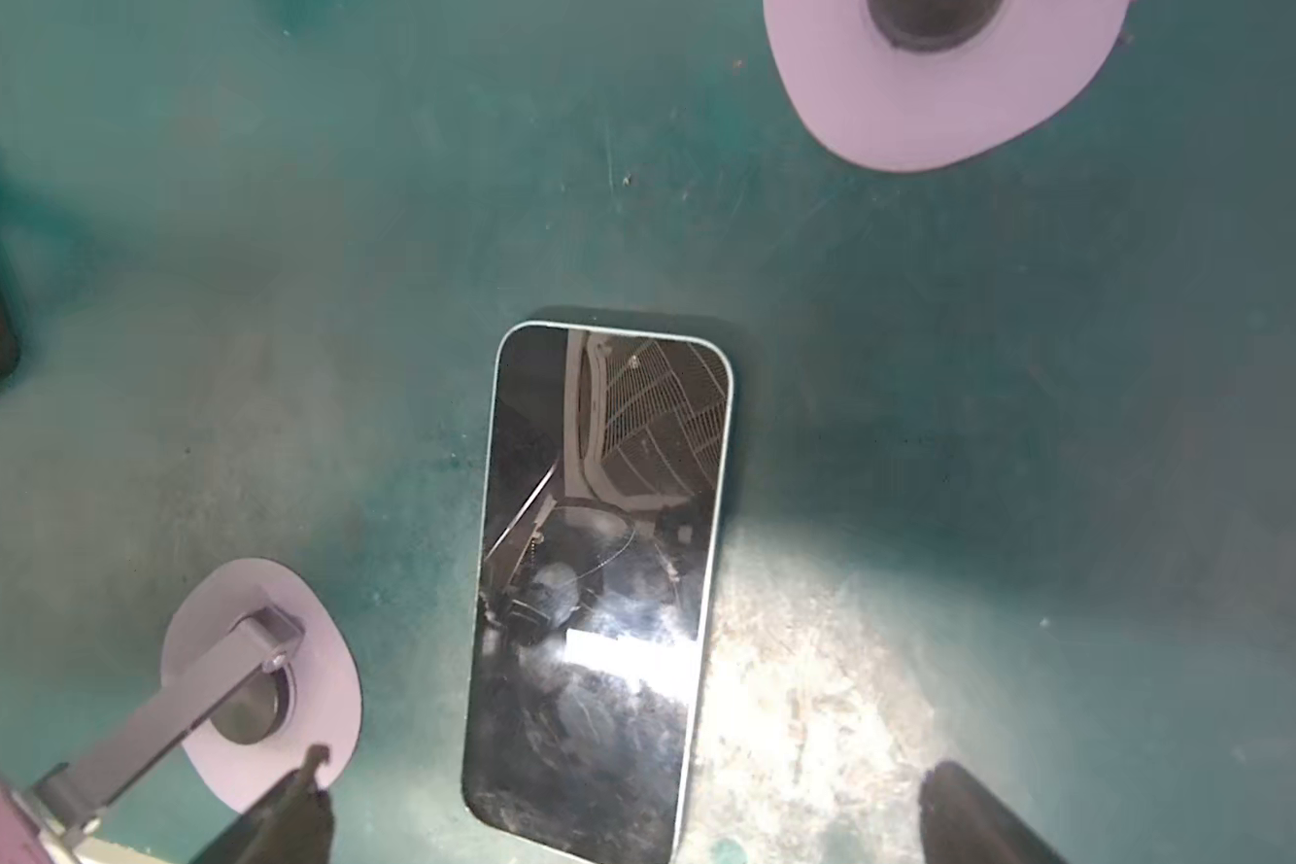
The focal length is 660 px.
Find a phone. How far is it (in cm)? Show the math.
Position in the image: (615, 404)
Endpoints: (560, 849), (621, 330)
Span in the image = √((621 − 560)² + (849 − 330)²) = 523 px
True span ≈ 14.6 cm
Depth = focal length × true span / span in the image = 660 × 14.6 / 523 = 18.4 cm
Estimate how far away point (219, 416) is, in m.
0.23
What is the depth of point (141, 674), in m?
0.25
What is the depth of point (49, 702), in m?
0.26
